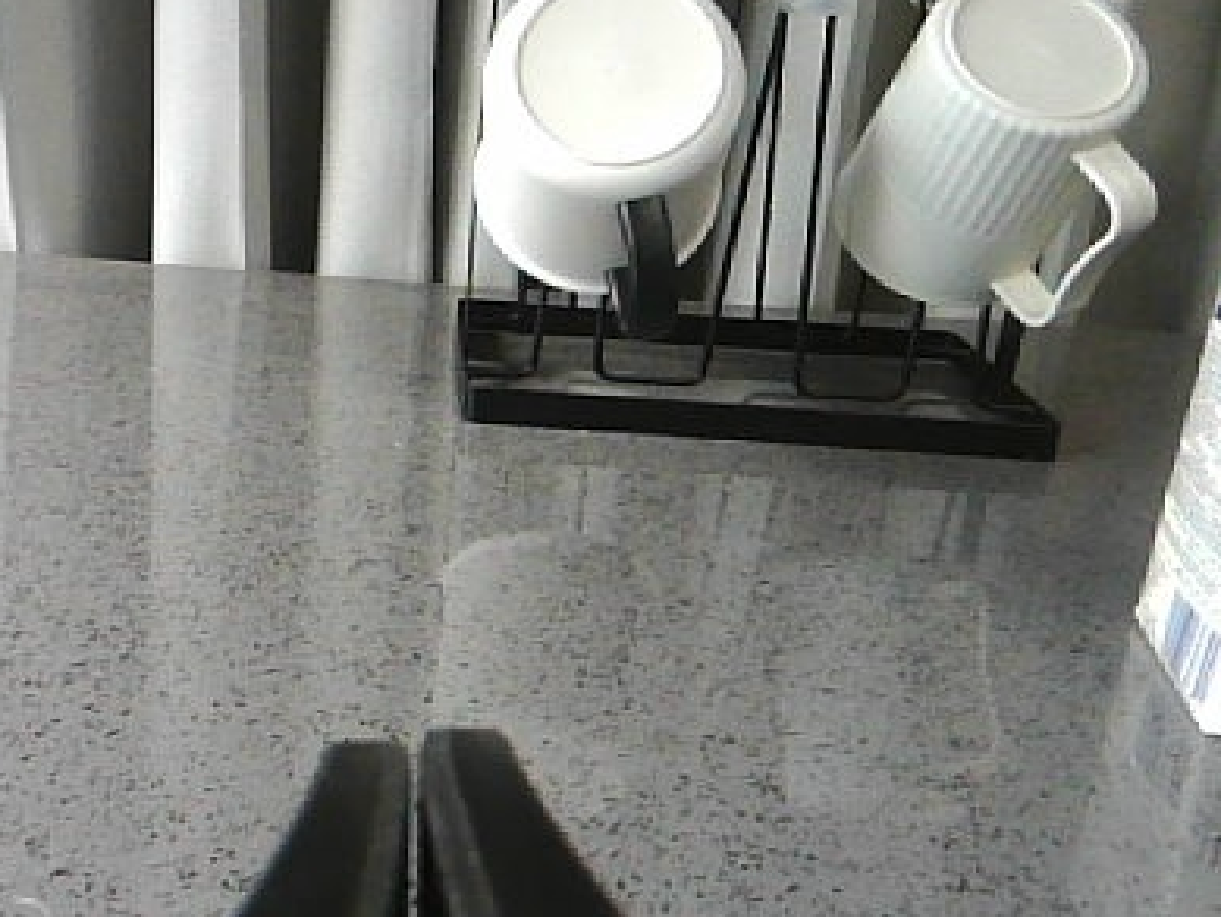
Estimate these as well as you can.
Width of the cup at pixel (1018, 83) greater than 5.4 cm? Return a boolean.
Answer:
True
